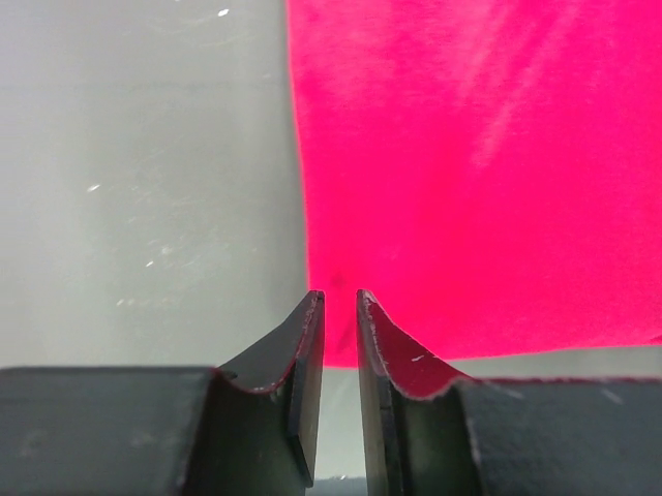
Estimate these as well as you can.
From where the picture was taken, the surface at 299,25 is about 6.3 in away.
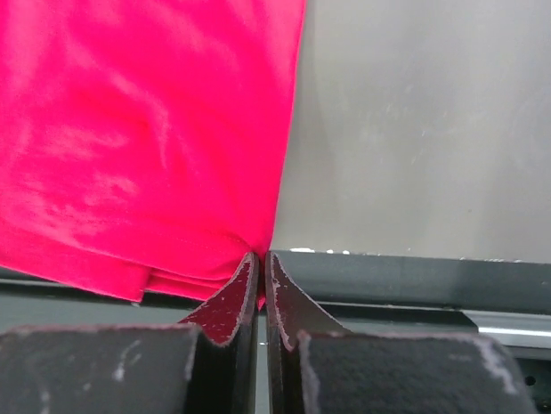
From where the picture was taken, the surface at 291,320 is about 3.1 in away.
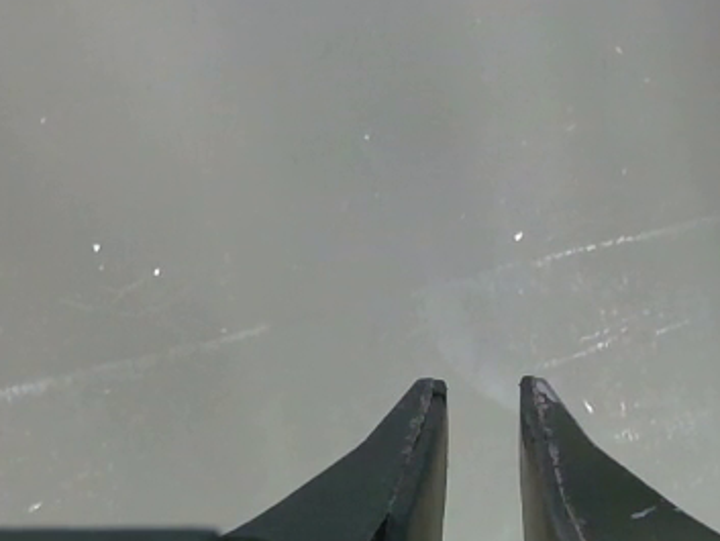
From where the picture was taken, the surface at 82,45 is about 11.2 in away.
